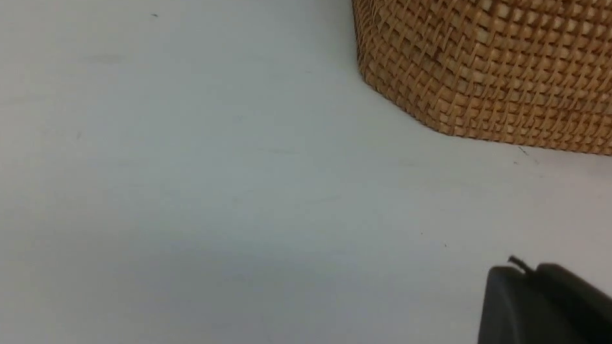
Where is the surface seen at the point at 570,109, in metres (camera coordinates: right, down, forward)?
(0.140, -0.033, 0.312)

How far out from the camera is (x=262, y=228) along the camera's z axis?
0.252 m

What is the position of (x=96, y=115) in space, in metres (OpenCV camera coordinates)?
(-0.099, -0.027, 0.275)

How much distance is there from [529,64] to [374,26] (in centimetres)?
8.4

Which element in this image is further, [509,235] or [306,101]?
[306,101]

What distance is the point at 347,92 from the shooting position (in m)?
0.330

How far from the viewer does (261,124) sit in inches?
11.66

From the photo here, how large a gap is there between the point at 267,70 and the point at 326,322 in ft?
0.507

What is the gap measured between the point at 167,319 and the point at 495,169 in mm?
190

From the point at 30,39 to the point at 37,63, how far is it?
0.019m

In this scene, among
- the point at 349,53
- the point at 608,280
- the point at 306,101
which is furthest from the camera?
the point at 349,53

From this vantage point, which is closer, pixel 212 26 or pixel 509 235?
pixel 509 235

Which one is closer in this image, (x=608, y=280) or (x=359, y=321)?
(x=359, y=321)

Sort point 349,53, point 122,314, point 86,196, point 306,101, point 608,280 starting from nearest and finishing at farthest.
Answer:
point 122,314 → point 86,196 → point 608,280 → point 306,101 → point 349,53

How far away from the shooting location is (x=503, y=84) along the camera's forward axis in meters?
0.298

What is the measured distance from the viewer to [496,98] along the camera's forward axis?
0.304 meters

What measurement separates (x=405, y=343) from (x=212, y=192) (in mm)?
103

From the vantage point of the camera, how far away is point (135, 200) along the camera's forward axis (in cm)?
24.7

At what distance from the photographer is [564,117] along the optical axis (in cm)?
31.8

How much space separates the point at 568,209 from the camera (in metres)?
0.305

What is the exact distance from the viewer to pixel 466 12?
277mm

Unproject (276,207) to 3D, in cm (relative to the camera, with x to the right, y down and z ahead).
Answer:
(-1.3, 1.6, 26.2)

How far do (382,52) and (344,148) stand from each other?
0.206 feet
